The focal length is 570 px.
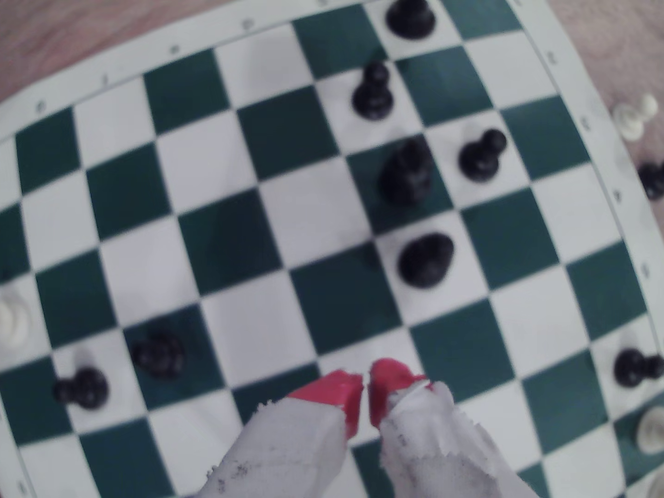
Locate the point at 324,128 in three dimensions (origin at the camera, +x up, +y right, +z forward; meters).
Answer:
(0.051, -0.003, 0.240)

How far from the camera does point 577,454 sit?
8.28 inches

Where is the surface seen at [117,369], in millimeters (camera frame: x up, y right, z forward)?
(-50, -89, 219)

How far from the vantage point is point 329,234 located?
23.0 centimetres

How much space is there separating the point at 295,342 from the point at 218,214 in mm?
62

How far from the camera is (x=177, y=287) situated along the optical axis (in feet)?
0.741

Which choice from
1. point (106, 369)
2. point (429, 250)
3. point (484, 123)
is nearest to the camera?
point (429, 250)

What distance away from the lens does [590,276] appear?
0.743 ft

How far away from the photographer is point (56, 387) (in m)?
0.189

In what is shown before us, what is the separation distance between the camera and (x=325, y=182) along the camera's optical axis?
0.235 meters

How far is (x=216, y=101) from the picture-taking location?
0.796 feet

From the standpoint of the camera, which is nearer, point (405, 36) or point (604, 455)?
point (604, 455)

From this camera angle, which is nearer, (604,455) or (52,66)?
(604,455)

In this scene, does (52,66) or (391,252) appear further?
(52,66)

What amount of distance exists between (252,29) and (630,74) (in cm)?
19.7

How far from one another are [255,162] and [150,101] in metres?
0.061

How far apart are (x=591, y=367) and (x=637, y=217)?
7.5 cm

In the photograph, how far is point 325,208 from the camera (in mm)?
232

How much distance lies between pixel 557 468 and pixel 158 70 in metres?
0.255

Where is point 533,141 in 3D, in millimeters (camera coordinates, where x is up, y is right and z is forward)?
(49, 91, 239)

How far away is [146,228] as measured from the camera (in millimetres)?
231

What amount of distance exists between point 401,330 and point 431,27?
139 mm

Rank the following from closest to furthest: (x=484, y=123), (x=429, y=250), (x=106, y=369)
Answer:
(x=429, y=250) < (x=106, y=369) < (x=484, y=123)
